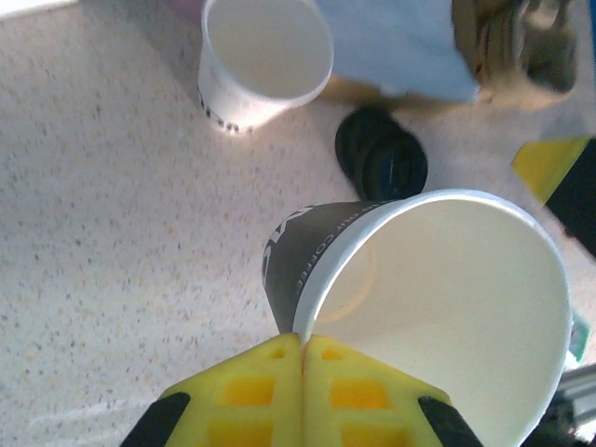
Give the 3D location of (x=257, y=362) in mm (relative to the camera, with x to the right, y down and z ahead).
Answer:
(-8, 29, 75)

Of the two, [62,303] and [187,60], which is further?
[187,60]

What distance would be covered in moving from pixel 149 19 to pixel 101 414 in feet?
1.046

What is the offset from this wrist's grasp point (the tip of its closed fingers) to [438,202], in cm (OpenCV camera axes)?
(4.0, -4.0, 1.4)

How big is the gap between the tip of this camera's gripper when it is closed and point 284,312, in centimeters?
1.6

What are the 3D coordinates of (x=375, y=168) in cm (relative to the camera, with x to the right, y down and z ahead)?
(7.4, -5.2, 34.5)

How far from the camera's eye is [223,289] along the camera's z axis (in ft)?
1.027

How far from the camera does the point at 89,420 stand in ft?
0.869

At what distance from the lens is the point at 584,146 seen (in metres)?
0.162

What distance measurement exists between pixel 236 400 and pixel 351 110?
353 mm

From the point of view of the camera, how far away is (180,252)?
30.0 centimetres

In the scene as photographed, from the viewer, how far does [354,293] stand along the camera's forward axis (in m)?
0.183

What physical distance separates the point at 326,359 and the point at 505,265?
7.6 centimetres

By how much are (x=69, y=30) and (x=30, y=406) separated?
280 millimetres

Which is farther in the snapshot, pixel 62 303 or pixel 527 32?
pixel 527 32

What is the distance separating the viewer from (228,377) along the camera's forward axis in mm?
70

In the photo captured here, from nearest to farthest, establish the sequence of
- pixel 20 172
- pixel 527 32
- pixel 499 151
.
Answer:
pixel 20 172 < pixel 527 32 < pixel 499 151

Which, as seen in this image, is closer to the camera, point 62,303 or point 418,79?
point 62,303

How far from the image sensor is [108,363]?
0.273 metres

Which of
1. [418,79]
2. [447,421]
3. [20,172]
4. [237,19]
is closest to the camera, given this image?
[447,421]

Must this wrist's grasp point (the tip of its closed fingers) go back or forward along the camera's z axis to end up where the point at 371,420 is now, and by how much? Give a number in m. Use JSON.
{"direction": "back", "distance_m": 0.035}

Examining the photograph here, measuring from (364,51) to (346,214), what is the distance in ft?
0.981

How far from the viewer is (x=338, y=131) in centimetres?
37.0

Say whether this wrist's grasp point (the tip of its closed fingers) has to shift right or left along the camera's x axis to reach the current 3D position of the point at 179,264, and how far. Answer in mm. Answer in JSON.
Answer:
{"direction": "left", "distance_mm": 99}

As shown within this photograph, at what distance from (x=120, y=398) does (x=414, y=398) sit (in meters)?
0.283

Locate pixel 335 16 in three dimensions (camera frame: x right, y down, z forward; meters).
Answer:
(0.036, -0.198, 0.345)

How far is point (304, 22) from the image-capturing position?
24.5 cm
